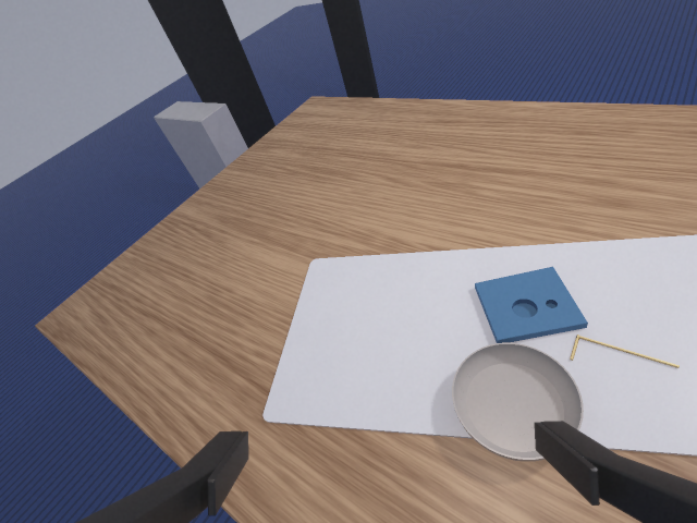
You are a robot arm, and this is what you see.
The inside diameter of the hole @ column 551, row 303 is 1.1 cm.
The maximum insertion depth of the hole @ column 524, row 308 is 0.8 cm.
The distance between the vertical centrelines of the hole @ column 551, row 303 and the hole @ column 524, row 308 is 2.8 cm.
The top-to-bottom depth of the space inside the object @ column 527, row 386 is 1.9 cm.
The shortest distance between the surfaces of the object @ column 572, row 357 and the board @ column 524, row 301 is 0.6 cm.
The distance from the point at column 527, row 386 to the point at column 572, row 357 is 5.4 cm.
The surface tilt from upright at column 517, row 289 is 90°.
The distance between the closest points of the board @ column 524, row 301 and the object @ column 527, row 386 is 1.4 cm.
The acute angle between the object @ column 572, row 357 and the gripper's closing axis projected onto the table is 34°.
